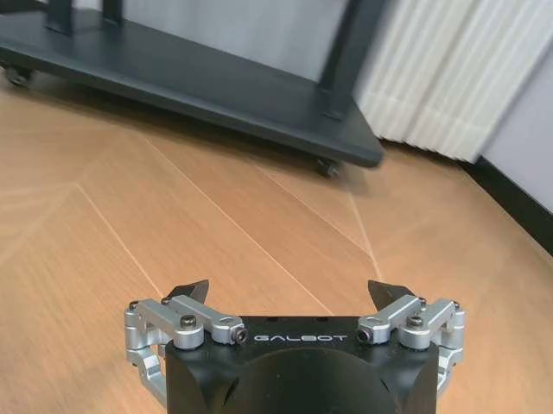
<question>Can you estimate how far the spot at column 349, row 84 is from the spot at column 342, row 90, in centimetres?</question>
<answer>1.6 cm</answer>
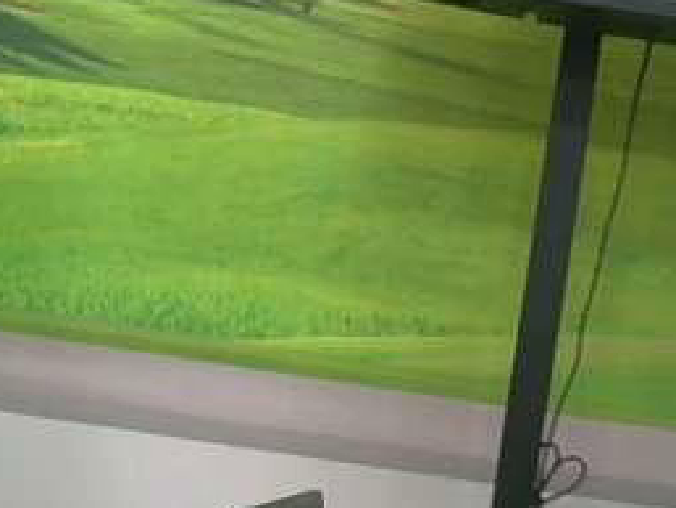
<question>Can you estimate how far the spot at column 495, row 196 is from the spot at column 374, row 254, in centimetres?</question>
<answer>14.8 cm</answer>
